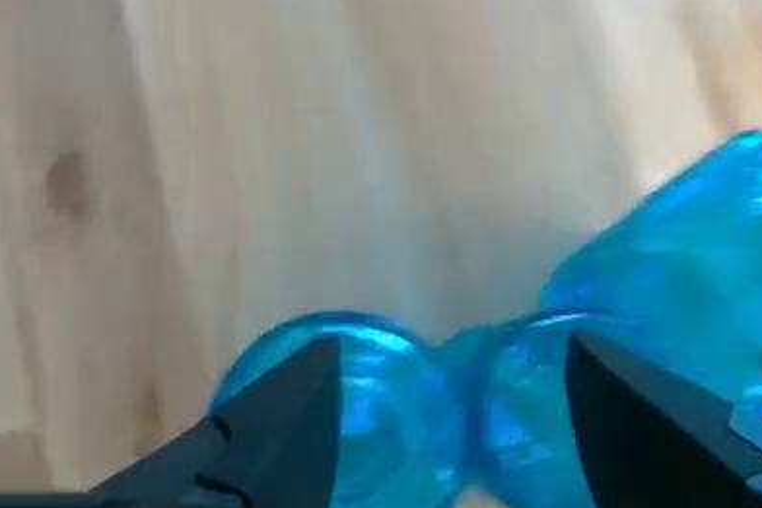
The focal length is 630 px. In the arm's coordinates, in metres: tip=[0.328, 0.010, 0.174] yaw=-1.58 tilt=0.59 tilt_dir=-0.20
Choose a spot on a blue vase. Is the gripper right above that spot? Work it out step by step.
Blue vase: at (405, 405)
Where the gripper would land: (407, 369)
Gap right in the picture ≈ -0.001 m
Gap up in the picture ≈ -0.009 m
Picture right, in the arm's axes = (cos(yaw), sin(yaw)) = (cos(-1.58), sin(-1.58)) = (-0.009, -1.000)
Picture up, in the arm's axes = (-sin(yaw), cos(yaw)) = (1.000, -0.009)
Move = gap right × picture right + gap up × picture up = -0.001 × (-0.009, -1.000) + (-0.009) × (1.000, -0.009) = (-0.009, 0.001) m
Target = tip + move = (0.328, 0.010) + (-0.009, 0.001) = (0.319, 0.011) m
Distance to move = √((-0.009)² + 0.001²) = 0.009 m
Lined up (within 0.02 m)? 0.009 < 0.02, so yes
